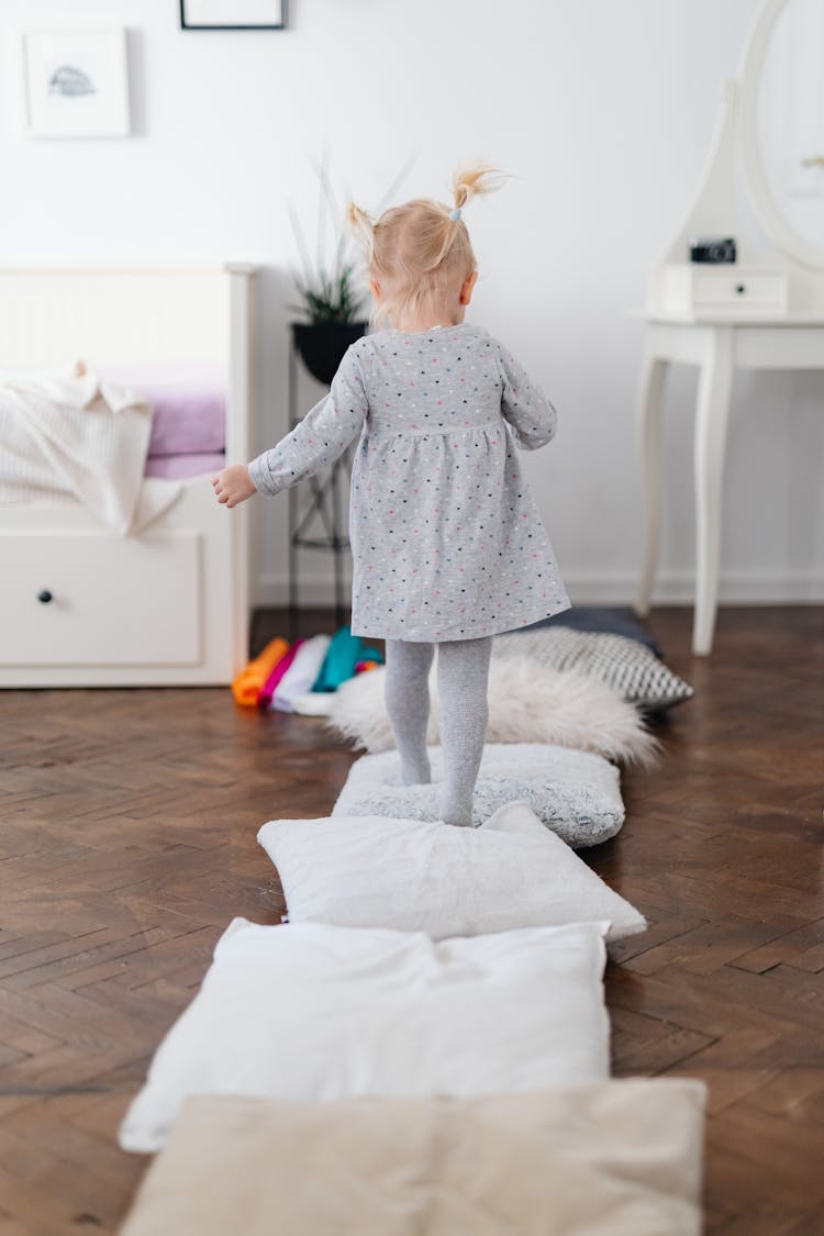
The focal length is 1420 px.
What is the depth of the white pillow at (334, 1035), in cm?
112.9
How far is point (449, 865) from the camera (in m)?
1.44
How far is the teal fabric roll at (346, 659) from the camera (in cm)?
256.4
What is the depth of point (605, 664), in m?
2.39
